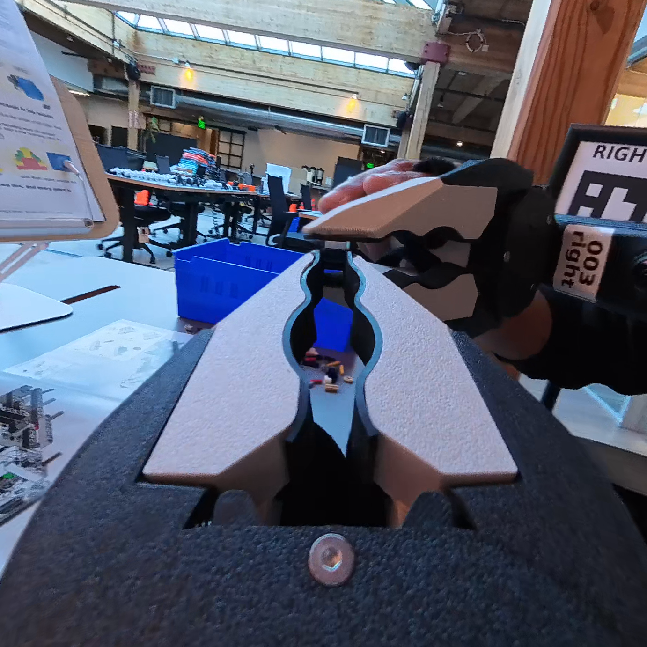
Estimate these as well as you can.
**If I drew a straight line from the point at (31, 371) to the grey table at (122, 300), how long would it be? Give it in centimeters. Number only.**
25.0

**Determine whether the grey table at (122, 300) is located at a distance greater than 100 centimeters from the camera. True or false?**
False

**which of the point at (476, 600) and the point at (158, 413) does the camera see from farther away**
point at (158, 413)

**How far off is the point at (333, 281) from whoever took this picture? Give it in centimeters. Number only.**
13.9

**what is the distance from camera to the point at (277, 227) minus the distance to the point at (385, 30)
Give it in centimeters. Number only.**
-115.6

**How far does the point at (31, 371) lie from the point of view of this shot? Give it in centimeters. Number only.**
39.0

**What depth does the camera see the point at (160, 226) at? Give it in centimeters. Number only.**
476.6

